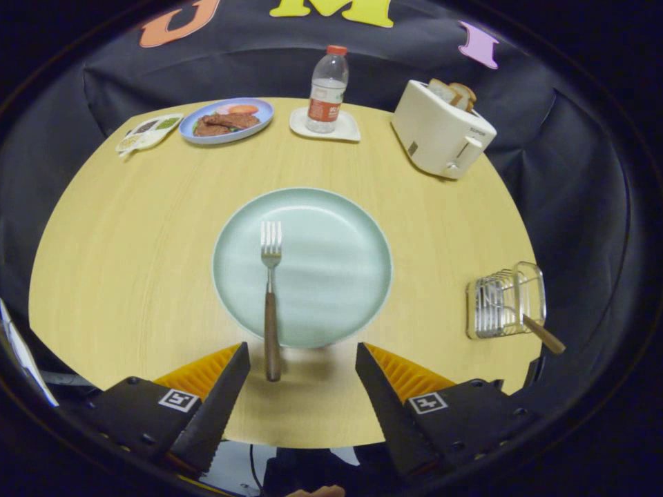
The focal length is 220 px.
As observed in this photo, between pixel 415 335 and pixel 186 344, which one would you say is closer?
pixel 186 344

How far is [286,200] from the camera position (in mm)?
285

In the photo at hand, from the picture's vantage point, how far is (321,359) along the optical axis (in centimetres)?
21.6

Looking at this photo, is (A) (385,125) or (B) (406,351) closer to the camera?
(B) (406,351)

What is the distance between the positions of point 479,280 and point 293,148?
0.400 m

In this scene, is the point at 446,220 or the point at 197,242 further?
the point at 446,220

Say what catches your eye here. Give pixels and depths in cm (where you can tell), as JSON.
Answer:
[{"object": "brown wooden handle", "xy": [271, 297], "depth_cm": 21.0}, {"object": "pale green round plate", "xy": [337, 269], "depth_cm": 26.4}, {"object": "round pale-wood table", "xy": [137, 262], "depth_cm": 21.5}, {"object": "cream toaster", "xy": [442, 130], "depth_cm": 28.6}, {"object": "small snack packet", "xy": [147, 132], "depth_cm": 31.3}, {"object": "wooden-handled utensil", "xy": [541, 333]}]

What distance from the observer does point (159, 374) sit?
158 millimetres

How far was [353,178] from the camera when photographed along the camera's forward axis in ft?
1.160

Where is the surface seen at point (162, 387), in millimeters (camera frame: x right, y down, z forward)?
(-75, 73, 58)

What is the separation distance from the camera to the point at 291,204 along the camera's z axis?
0.950ft

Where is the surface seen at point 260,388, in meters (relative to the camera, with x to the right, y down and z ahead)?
(-0.073, 0.175, 0.187)

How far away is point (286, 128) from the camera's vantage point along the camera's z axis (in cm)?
39.7

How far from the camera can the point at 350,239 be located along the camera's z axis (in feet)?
0.937

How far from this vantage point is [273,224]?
0.275 metres

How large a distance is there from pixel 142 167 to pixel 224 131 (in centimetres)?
19.2

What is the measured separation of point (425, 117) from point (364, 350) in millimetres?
422

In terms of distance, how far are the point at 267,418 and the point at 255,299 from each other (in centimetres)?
16.7
